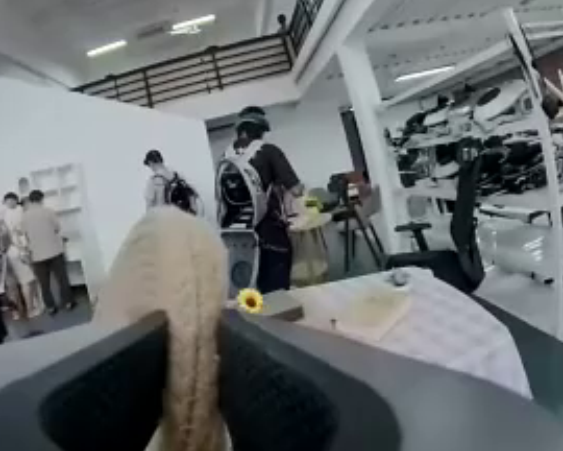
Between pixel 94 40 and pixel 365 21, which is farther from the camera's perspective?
pixel 94 40

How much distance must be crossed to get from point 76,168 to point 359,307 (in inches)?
157.87

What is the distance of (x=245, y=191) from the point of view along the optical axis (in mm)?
2004

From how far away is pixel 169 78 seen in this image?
5094 mm

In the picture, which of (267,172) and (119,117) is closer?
(267,172)

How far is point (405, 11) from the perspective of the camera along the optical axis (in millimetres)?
3213

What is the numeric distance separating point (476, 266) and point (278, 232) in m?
1.189

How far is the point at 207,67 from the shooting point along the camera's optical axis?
17.038 feet

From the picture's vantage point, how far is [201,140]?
155.80 inches

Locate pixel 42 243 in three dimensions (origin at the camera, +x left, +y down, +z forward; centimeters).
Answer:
(271.1, 32.4, 301.7)

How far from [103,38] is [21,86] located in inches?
171.46

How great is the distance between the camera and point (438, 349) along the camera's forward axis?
775 millimetres

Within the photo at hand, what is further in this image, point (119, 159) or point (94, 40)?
point (94, 40)

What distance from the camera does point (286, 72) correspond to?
5389 mm

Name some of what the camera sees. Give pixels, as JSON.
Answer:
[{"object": "lid", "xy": [176, 330]}]

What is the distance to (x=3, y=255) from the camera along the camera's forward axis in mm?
2839

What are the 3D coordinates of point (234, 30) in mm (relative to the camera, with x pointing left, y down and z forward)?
(1091, -5351, 7589)

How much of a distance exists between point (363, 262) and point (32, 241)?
3.758 m
